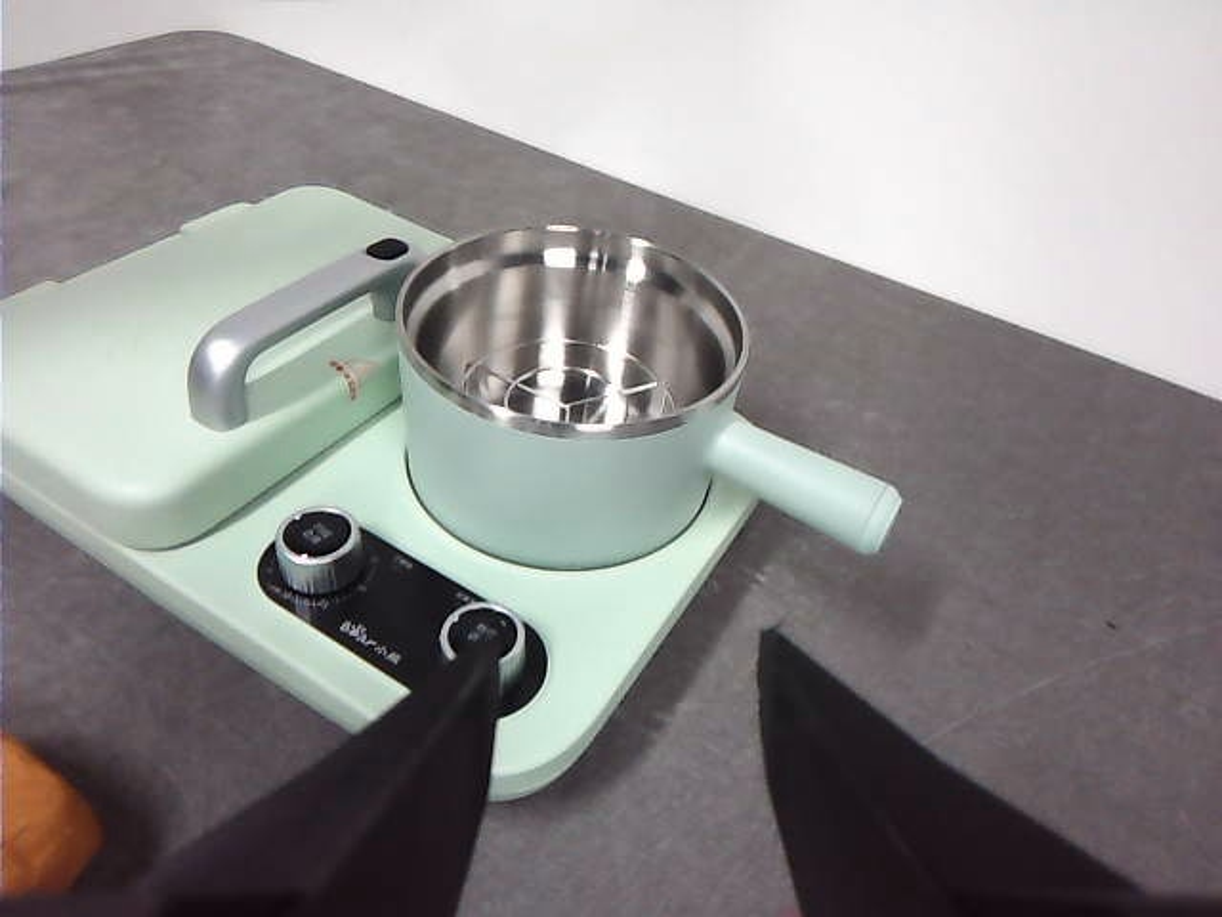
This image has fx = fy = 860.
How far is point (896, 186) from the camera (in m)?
0.71
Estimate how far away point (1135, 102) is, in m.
0.60
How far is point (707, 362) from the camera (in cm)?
40.4
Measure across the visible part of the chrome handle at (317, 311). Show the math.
Physical size ≈ 12.9 cm
Edges: (189, 402), (409, 247)
Size in pixels = √((409 − 189)² + (402 − 247)²) = 269 px
